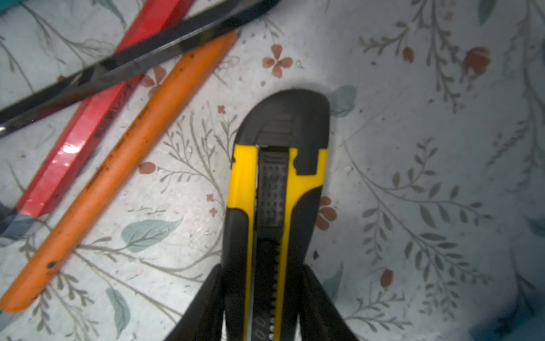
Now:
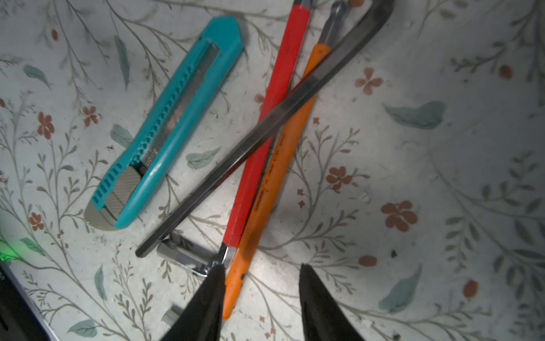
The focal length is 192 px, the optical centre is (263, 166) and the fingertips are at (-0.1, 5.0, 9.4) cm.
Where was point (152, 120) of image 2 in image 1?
out of view
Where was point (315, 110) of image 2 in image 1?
[215, 93]
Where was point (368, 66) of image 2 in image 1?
[275, 43]
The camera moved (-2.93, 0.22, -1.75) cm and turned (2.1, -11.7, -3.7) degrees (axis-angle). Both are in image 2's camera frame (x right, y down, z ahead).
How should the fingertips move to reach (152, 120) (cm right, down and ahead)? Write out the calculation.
Same point in image 1: out of view, so can't triangulate
Depth: about 11.8 cm
Right of the camera = (x - centre x) * depth / focal length = (152 - 263) * 11.8 / 192 = -6.8 cm
Down from the camera = (y - centre y) * depth / focal length = (120 - 166) * 11.8 / 192 = -2.8 cm
From the fingertips = (right, down, depth) - fingertips = (-6.8, -2.8, 11.8) - (-0.1, 5.0, 9.4) = (-6.7, -7.8, 2.4) cm
Would closing now pinch that exact spot? no
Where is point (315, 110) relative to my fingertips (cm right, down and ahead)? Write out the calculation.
Same point in image 1: (215, 93)
Lens distortion: small
With the camera's turn undone = (215, 93) rotated by (-2.1, 11.7, 3.7) degrees = (260, 101)
Disparity in x = 260 - 315 = -55 px
Pixels from centre = 260 - 263 = -3 px
Depth = (focal length * move right - pixels from centre * move ahead) / disparity = (192 * (-2.93) - (-3) * (-1.75)) / (-55) = (-562.56 - 5.25) / (-55) = -567.81 / (-55) = 10.3 cm
Right of the camera: about 2.8 cm
Down from the camera: about -2.8 cm
From the fingertips = (right, down, depth) - fingertips = (2.8, -2.8, 10.3) - (-0.1, 5.0, 9.4) = (2.9, -7.8, 0.9) cm
Would closing now pinch that exact spot? no
